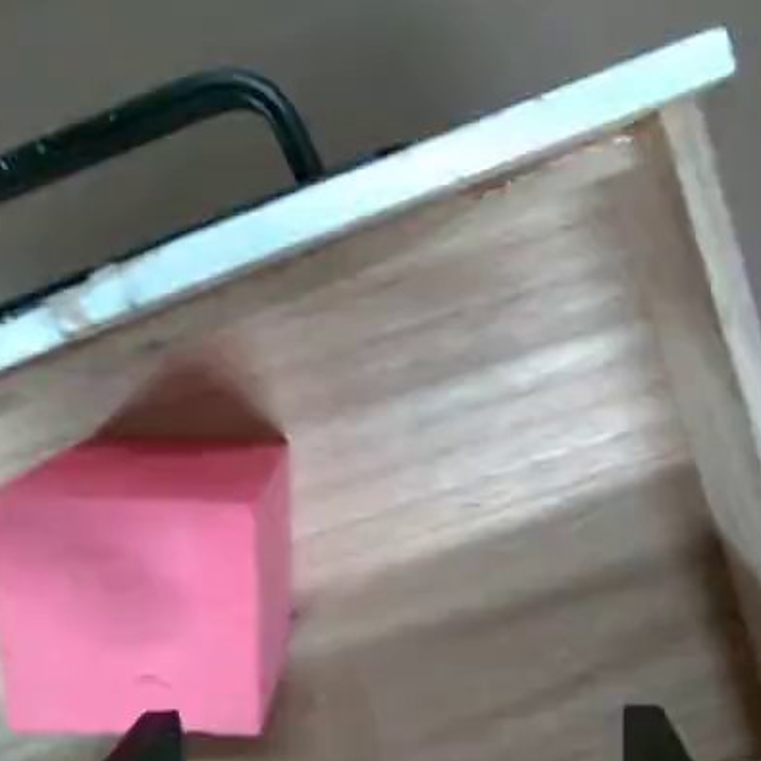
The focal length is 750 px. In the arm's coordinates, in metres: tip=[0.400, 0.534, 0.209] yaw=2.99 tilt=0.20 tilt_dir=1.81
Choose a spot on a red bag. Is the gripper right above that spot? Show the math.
Red bag: at (143, 584)
Where the gripper would land: (404, 548)
Error right in the image ≈ -0.058 m
Error up in the image ≈ 0.022 m, ignoring height (the point only appears below the landing spot because of the viewpoint)
Image right, in the arm's axes = (cos(yaw), sin(yaw)) = (cos(2.99), sin(2.99)) = (-0.989, 0.151)
Image up, in the arm's axes = (-sin(yaw), cos(yaw)) = (-0.151, -0.989)
Move = error right × image right + error up × image up = -0.058 × (-0.989, 0.151) + 0.022 × (-0.151, -0.989) = (0.054, -0.031) m
Target = tip + move = (0.400, 0.534) + (0.054, -0.031) = (0.454, 0.503) m
Distance to move = √(0.054² + (-0.031)²) = 0.062 m
Lined up (within 0.02 m)? 0.062 ≥ 0.02, so no
